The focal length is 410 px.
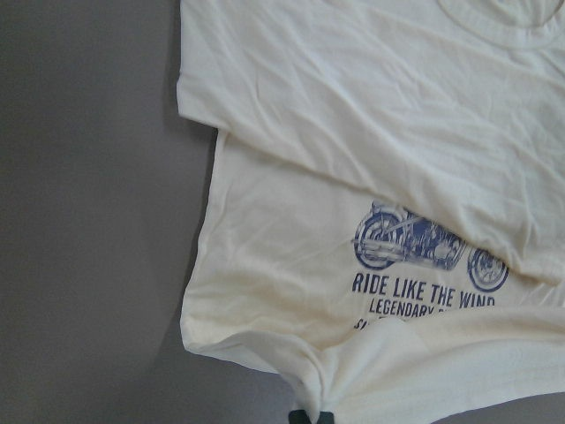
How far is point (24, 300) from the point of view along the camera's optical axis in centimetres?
27.0

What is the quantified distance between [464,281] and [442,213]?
2.73 inches

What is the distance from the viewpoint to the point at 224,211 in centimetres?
30.6

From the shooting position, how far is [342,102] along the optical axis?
0.328 metres

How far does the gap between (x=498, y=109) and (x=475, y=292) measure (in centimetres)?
17.1

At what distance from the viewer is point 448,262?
37.2 centimetres

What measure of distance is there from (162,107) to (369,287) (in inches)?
8.55

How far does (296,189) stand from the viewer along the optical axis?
321mm

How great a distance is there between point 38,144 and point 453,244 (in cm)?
33.9

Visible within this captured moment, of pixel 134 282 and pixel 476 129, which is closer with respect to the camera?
pixel 134 282

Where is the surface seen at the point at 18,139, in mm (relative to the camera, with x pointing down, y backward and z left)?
(-48, -261, 168)

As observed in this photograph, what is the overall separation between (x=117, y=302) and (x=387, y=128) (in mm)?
249

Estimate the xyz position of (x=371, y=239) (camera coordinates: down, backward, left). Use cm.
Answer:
(2.1, -34.5, -7.4)

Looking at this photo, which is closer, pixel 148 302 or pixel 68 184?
pixel 68 184

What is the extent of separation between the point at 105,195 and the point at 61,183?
28mm

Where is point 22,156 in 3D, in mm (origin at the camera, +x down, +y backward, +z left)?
(-37, -263, 167)

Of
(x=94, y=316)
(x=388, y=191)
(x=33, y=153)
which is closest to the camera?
(x=33, y=153)

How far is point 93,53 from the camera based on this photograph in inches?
10.62

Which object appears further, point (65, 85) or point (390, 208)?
point (390, 208)

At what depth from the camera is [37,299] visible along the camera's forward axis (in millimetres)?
273

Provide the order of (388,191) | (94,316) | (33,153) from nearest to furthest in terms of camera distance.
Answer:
(33,153) < (94,316) < (388,191)

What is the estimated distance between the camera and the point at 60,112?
0.876 ft

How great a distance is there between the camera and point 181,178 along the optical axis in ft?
0.968
